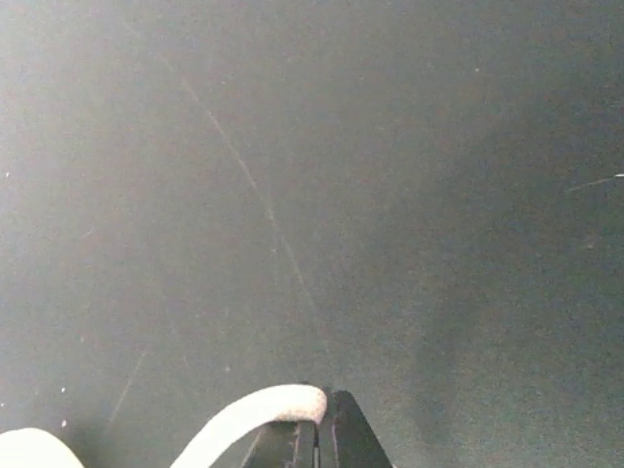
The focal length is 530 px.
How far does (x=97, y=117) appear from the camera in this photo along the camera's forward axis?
287 mm

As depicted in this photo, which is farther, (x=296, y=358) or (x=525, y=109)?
(x=296, y=358)

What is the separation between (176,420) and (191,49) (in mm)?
163

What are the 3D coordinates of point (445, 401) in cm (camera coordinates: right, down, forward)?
(3.7, 4.6, 14.6)

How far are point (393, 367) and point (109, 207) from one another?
0.177 metres

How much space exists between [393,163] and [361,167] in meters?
0.012

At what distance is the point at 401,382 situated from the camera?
15.6 cm

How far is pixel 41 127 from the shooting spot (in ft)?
1.085

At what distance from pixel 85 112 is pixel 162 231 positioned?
4.27 inches

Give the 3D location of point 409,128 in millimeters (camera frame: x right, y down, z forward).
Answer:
(30, -33, 164)

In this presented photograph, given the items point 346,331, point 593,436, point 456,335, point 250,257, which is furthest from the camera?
point 250,257

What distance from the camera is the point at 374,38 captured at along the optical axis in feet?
0.577

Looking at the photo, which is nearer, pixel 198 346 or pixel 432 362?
pixel 432 362

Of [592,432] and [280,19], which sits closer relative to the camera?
[592,432]

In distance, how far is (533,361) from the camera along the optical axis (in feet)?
0.438

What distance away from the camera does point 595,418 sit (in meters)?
0.124

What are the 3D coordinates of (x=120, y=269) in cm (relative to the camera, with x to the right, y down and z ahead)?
(-9.4, 1.7, 25.5)

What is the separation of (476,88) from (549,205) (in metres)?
0.040

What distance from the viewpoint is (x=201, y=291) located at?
8.49 inches

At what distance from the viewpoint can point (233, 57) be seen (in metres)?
0.220

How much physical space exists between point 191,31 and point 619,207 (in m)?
0.193

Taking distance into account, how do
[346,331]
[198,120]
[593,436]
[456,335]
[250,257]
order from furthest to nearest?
[198,120] > [250,257] > [346,331] > [456,335] > [593,436]

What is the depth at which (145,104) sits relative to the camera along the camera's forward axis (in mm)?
257
